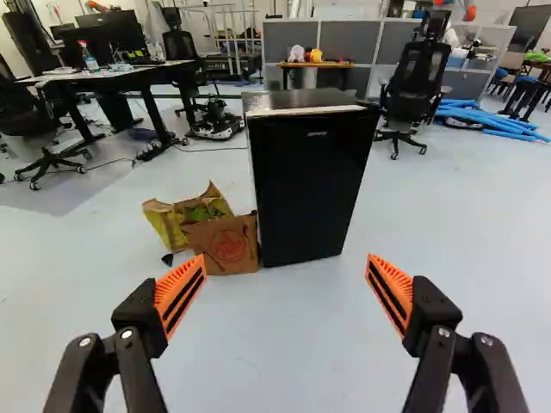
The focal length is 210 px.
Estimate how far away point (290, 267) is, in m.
1.148
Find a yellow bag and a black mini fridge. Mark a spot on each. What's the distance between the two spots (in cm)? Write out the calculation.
Yellow bag: at (171, 227), depth ≈ 118.6 cm
Black mini fridge: at (306, 190), depth ≈ 84.1 cm
Offset in the image plane ≈ 76.0 cm
Depth offset = 118.6 - 84.1 = 34.5 cm
Distance = √(offset in the image plane² + depth offset²) = √(76.0² + 34.5²) = 83.5 cm
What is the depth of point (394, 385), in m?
0.755
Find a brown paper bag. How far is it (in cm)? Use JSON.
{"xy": [225, 246], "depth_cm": 104.1}
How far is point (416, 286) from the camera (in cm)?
12.4
